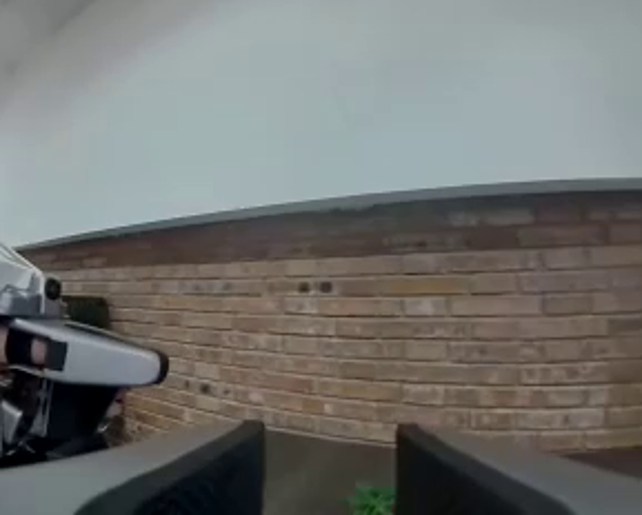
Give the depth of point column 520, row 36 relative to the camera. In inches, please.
Approximately 26.7 in
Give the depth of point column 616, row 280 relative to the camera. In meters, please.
Approximately 0.654 m
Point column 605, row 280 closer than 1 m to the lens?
Yes
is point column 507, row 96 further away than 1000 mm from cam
No
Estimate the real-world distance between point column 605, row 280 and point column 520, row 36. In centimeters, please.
Approximately 64.3 cm
